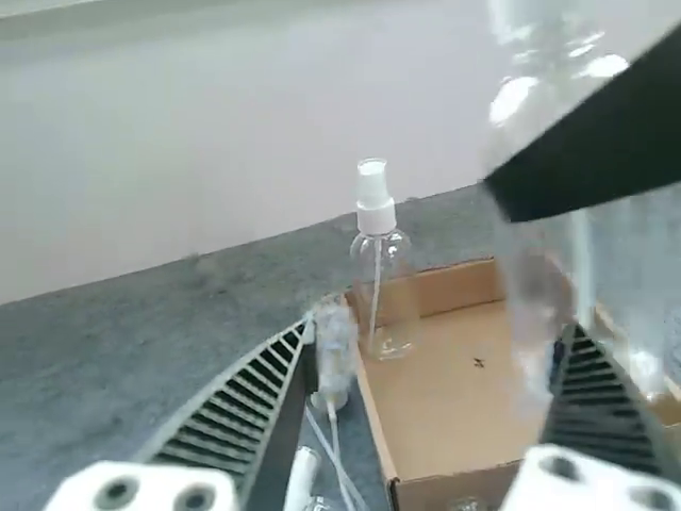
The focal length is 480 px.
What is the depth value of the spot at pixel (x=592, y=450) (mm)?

Estimated at 79 mm.

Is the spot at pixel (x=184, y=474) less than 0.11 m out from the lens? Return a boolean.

True

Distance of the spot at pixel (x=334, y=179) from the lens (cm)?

Its depth is about 49.1 cm.

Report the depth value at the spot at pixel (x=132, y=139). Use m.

About 0.423 m from the camera.

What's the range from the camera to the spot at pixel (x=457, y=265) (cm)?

Approximately 34.7 cm.

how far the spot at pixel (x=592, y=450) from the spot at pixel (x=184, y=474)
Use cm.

About 6.6 cm apart.

